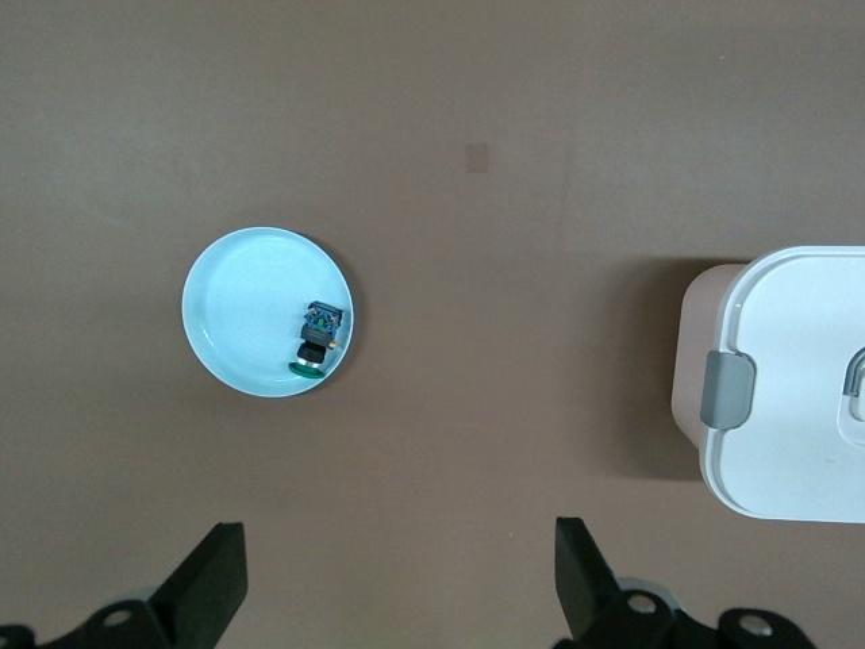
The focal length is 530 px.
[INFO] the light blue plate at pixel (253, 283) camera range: 57.0cm
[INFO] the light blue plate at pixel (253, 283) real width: 18.3cm
